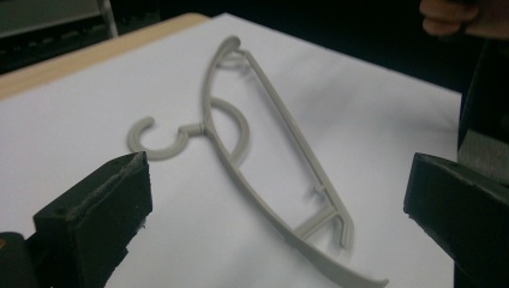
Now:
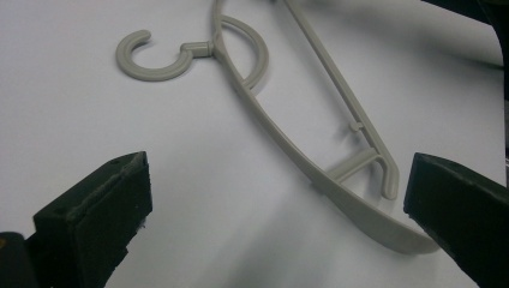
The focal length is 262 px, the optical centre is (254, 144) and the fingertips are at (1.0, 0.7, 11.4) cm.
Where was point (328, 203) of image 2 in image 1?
[298, 255]
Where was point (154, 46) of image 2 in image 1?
[157, 129]
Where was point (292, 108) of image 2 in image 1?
[269, 175]
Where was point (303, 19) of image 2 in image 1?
[275, 94]
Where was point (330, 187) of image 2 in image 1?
[299, 242]
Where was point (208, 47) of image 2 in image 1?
[200, 127]
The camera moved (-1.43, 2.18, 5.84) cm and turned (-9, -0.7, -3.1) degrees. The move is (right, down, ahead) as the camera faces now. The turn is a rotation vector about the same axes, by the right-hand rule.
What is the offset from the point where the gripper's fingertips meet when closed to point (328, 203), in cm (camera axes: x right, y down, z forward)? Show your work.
Match in image 1: (298, 255)
Lens distortion: small
With the camera's turn undone = (298, 255) rotated by (9, 0.7, 3.1) degrees = (294, 211)
Shift in x = 294 - 328 = -34 px
Pixels from centre = 294 - 254 = 40 px
Depth = (focal length · move right - pixels from centre · move ahead) / shift = (262 · (-1.43) - 40 · 5.84) / (-34) = (-374.66 - 233.6) / (-34) = -608.26 / (-34) = 17.9 cm
Right of the camera = (x - centre x) · depth / focal length = (328 - 254) · 17.9 / 262 = 5.1 cm
Down from the camera = (y - centre y) · depth / focal length = (203 - 144) · 17.9 / 262 = 4.0 cm
From the fingertips = (right, down, depth) - fingertips = (5.1, 4.0, 17.9) - (1.0, 0.7, 11.4) = (4.1, 3.3, 6.5) cm
If I closed now, would that point be between the fingertips? no
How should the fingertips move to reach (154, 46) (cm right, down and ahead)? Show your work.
Match in image 1: (157, 129)
Lens distortion: small
With the camera's turn undone = (157, 129) rotated by (9, 0.7, 3.1) degrees = (161, 82)
Shift in y = 82 - 46 = 36 px
Pixels from centre = 82 - 144 = -62 px
Depth = (focal length · move down - pixels from centre · move ahead) / shift = (262 · 2.18 - (-62) · 5.84) / 36 = (571.16 - (-362.08)) / 36 = 933.24 / 36 = 25.9 cm
Right of the camera ≈ -10.0 cm
Down from the camera ≈ -9.8 cm
From the fingertips = (right, down, depth) - fingertips = (-10.0, -9.8, 25.9) - (1.0, 0.7, 11.4) = (-11.0, -10.5, 14.5) cm
If I closed now, would that point be between the fingertips? no
